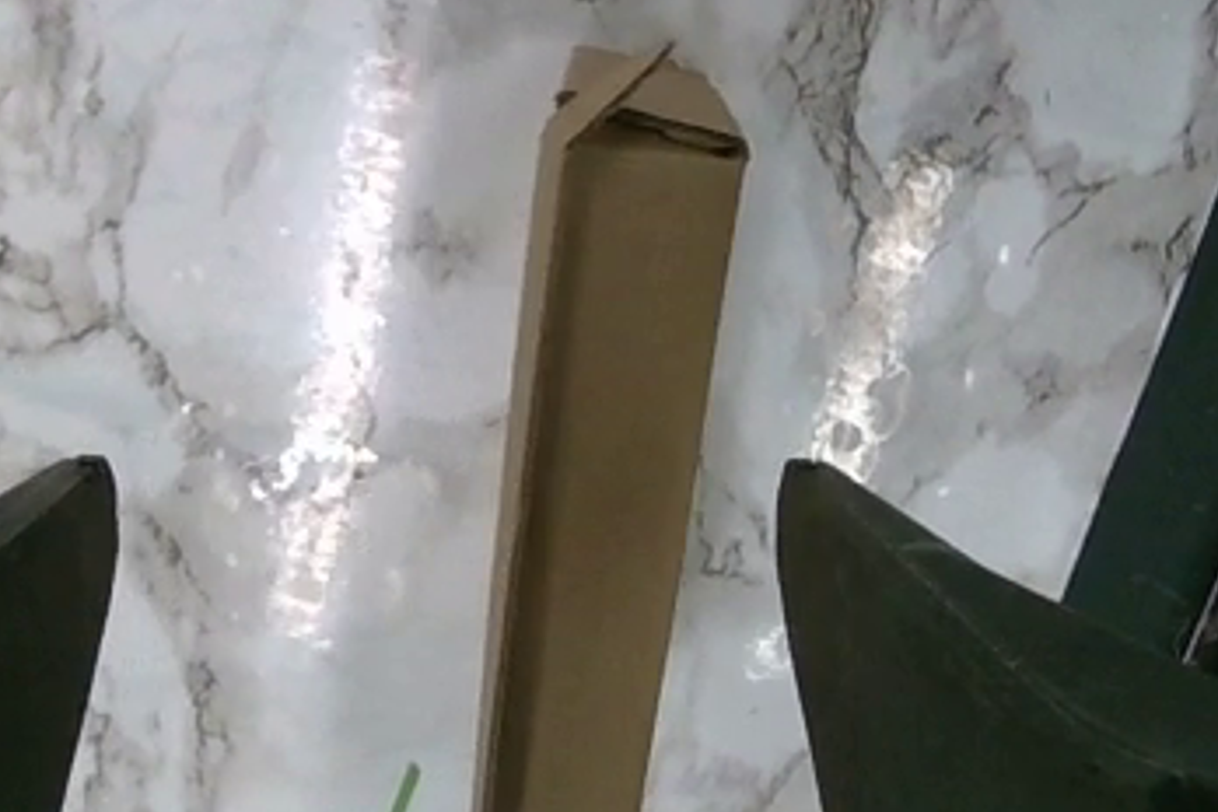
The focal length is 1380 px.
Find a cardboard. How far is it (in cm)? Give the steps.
Pixel: (642, 159)
Opposite edges: (496, 549), (677, 572)
Size in pixels = √((677 − 496)² + (572 − 549)²) = 182 px
Real size ≈ 2.6 cm
Distance from the camera = focal length × real size / size in pixels = 1380 × 2.6 / 182 = 19.7 cm
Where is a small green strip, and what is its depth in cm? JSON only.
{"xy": [407, 782], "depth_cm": 30.5}
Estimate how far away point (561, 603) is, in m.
0.194
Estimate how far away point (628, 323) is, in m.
0.184
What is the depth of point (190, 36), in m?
0.264
